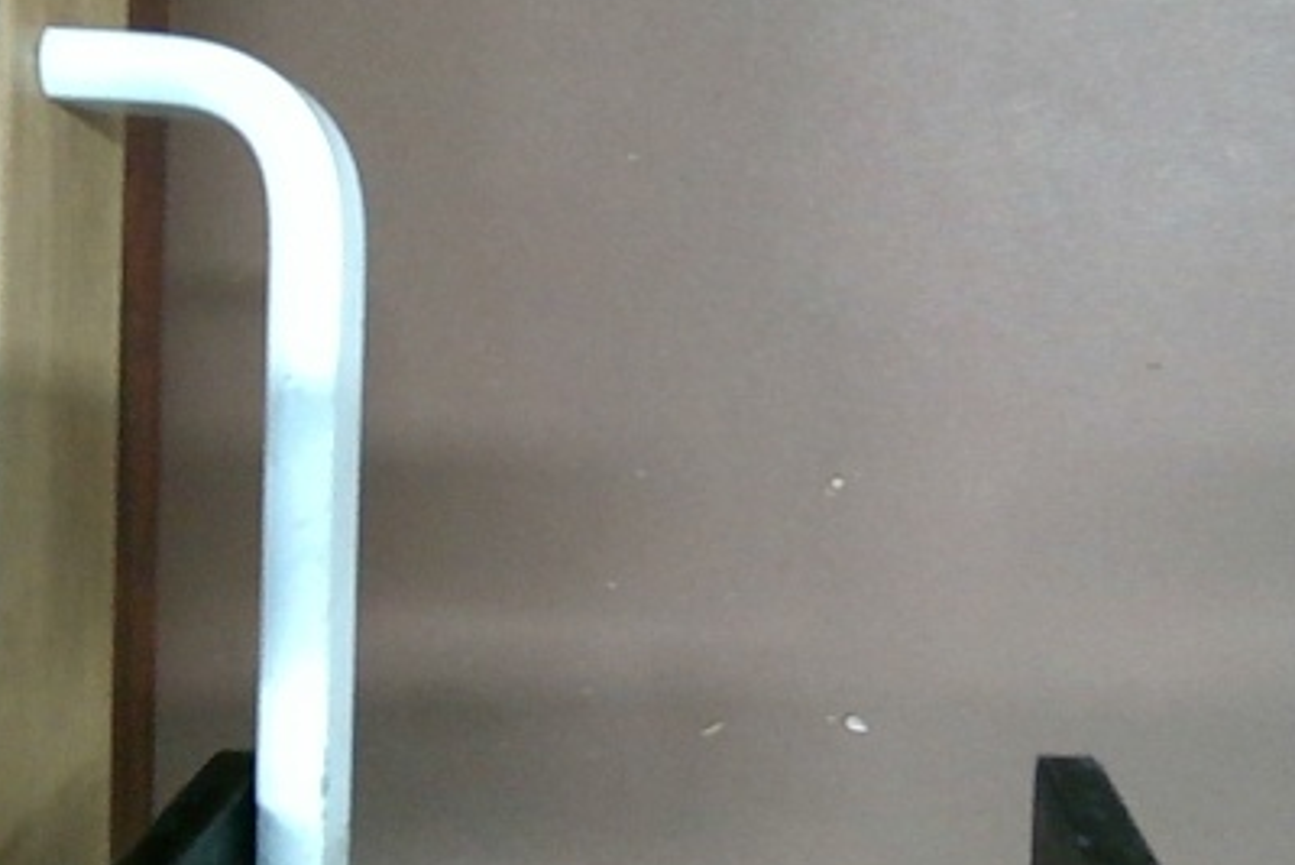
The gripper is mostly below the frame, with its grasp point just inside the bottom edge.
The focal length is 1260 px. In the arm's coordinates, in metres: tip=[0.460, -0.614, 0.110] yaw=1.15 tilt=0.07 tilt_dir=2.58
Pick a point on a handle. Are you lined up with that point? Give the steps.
Handle: pixel (305, 536)
Where the gripper would land: (692, 617)
Offset right in the image ≈ -0.035 m
Offset up in the image ≈ 0.044 m
Image right, in the arm's axes = (cos(yaw), sin(yaw)) = (cos(1.15), sin(1.15)) = (0.408, 0.913)
Image up, in the arm's axes = (-sin(yaw), cos(yaw)) = (-0.913, 0.408)
Move = offset right × image right + offset up × image up = -0.035 × (0.408, 0.913) + 0.044 × (-0.913, 0.408) = (-0.054, -0.014) m
New position = tip + move = (0.460, -0.614) + (-0.054, -0.014) = (0.406, -0.628) m
Distance to move = √((-0.054)² + (-0.014)²) = 0.056 m
Lined up (within 0.02 m)? 0.056 ≥ 0.02, so no
